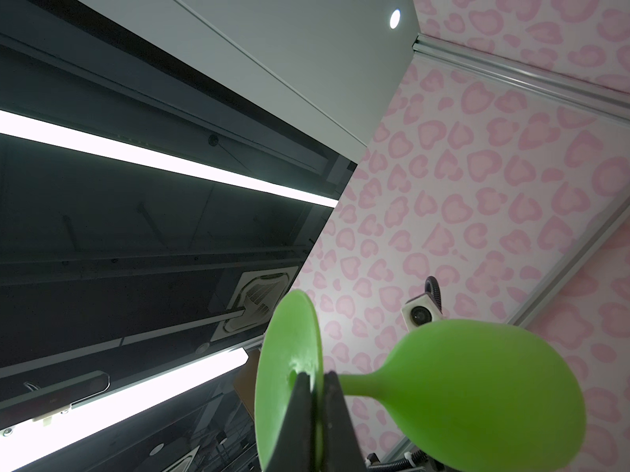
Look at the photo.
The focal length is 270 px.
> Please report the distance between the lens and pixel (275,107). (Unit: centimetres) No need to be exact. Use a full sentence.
Seen from the camera, pixel (275,107) lies at a depth of 184 cm.
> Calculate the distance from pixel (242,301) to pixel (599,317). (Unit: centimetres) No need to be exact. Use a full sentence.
Between pixel (242,301) and pixel (599,317), the distance is 282 cm.
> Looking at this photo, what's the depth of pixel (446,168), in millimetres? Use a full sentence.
From the lens, pixel (446,168) is about 694 mm away.
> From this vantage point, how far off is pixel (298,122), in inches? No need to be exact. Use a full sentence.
The distance between the lens and pixel (298,122) is 81 in.
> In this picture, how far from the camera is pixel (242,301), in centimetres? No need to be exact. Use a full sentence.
Pixel (242,301) has a depth from the camera of 294 cm.
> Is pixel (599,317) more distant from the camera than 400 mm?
yes
